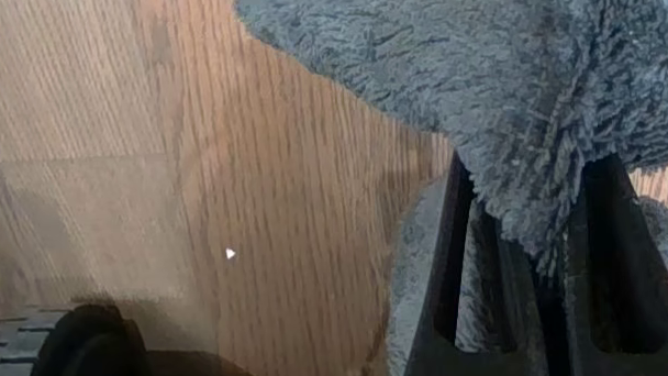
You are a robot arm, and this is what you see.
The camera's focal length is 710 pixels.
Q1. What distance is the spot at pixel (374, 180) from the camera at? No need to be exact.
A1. Approximately 52 centimetres

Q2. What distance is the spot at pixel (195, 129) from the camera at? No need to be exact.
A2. Approximately 53 centimetres

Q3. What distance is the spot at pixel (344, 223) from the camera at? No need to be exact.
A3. Approximately 54 centimetres

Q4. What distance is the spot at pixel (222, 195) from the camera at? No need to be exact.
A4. Approximately 55 centimetres

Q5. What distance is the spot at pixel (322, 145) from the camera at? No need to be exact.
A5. Approximately 52 centimetres

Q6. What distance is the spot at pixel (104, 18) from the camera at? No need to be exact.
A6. Approximately 51 centimetres

